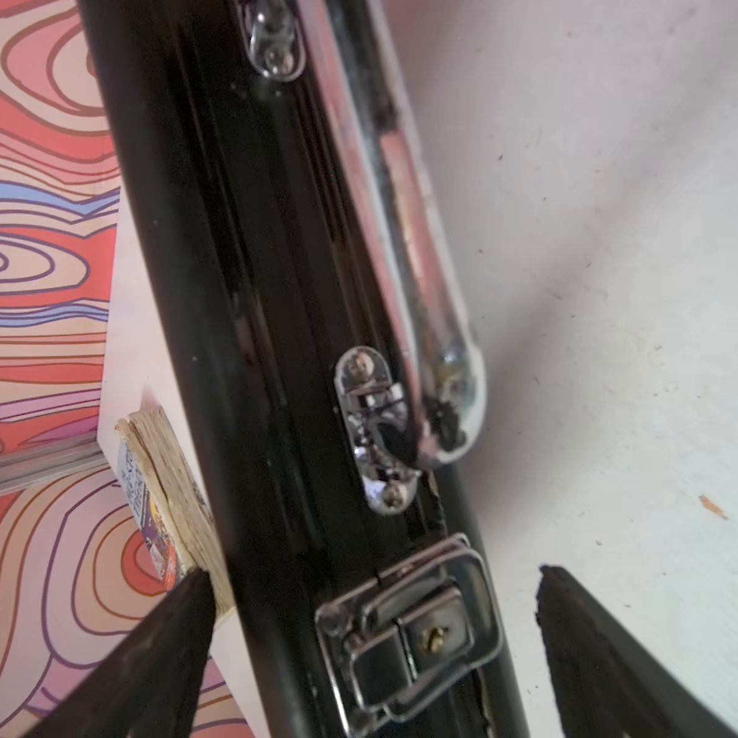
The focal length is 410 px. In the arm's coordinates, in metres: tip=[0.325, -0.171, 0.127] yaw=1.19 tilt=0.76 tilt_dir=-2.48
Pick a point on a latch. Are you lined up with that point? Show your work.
Latch: pixel (409, 631)
Going straight down, the gripper lands at: (368, 597)
Gap right in the picture ≈ 0.012 m
Gap up in the picture ≈ -0.003 m
Picture right, in the arm's axes = (cos(yaw), sin(yaw)) = (cos(1.19), sin(1.19)) = (0.372, 0.928)
Picture up, in the arm's axes = (-sin(yaw), cos(yaw)) = (-0.928, 0.372)
Move = gap right × picture right + gap up × picture up = 0.012 × (0.372, 0.928) + (-0.003) × (-0.928, 0.372) = (0.007, 0.010) m
New position = tip + move = (0.325, -0.171) + (0.007, 0.010) = (0.332, -0.161) m
Length of the move = √(0.007² + 0.010²) = 0.012 m
Lined up (within 0.02 m)? 0.012 < 0.02, so yes
